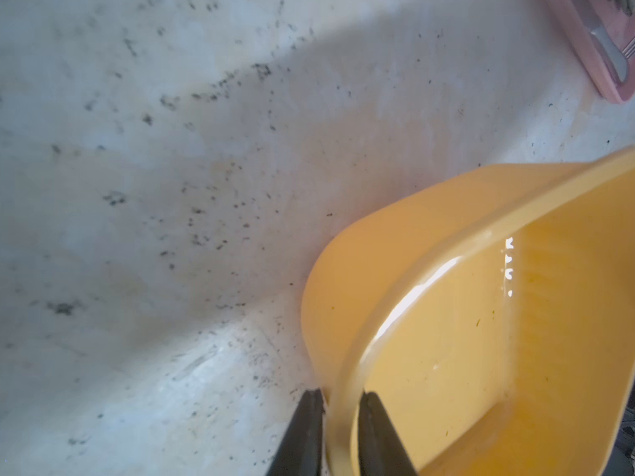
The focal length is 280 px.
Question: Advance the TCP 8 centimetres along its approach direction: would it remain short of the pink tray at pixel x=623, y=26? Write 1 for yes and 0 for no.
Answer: 1

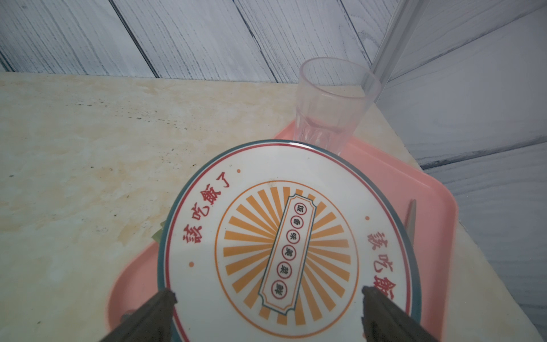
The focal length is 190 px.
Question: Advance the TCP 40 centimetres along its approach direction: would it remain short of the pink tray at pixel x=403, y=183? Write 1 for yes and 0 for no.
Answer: 0

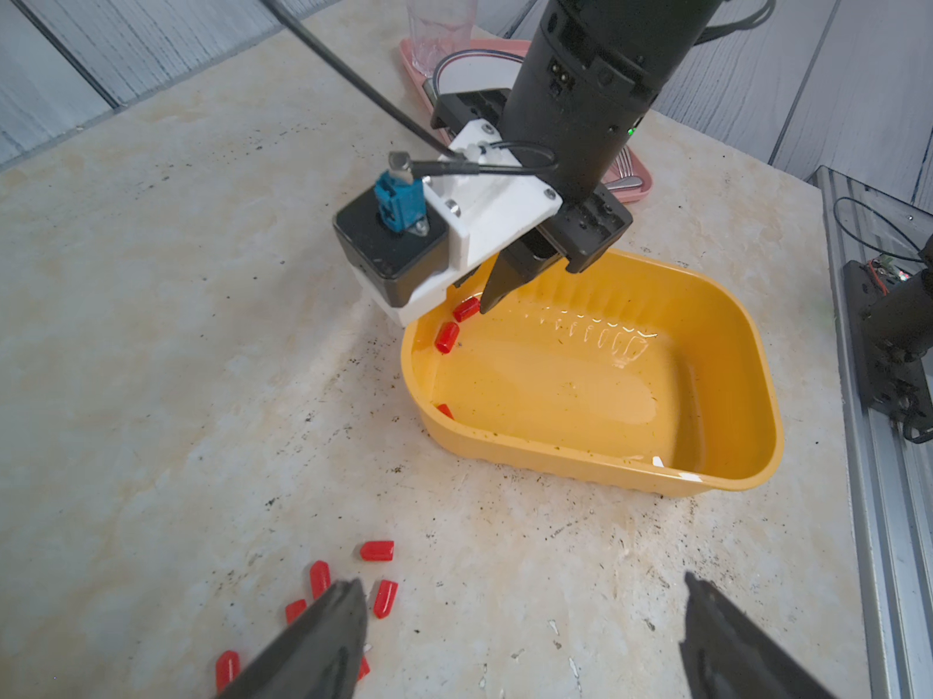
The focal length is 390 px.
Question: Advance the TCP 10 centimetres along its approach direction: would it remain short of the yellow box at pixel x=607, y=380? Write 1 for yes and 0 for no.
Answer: 1

